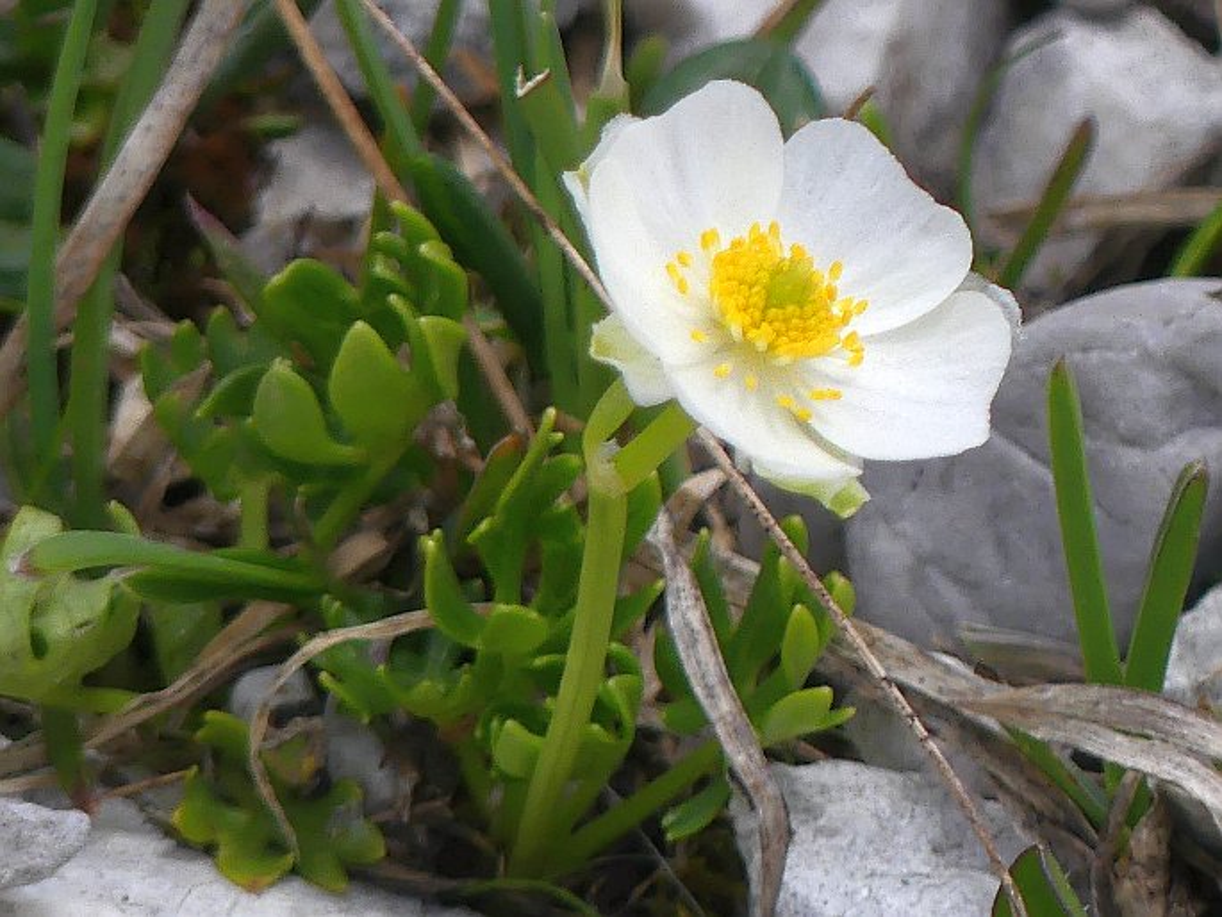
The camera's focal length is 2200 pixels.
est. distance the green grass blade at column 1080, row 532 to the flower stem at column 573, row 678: 3 centimeters
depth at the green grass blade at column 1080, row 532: 12 centimeters
